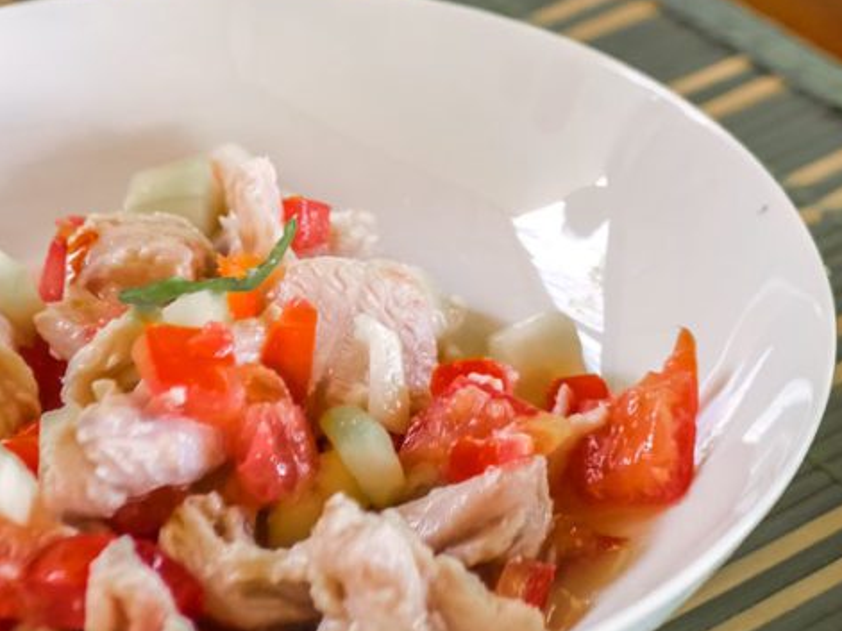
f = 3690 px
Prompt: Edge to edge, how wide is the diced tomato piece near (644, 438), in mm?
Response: 18 millimeters

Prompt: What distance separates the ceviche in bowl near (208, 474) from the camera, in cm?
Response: 65.8 centimeters

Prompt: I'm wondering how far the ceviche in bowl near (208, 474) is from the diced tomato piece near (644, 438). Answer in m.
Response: 0.078 meters

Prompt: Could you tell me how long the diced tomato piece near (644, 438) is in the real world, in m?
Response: 0.032 meters

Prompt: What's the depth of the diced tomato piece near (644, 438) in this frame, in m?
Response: 0.661 meters

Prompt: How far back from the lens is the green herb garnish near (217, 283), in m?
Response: 0.671 meters

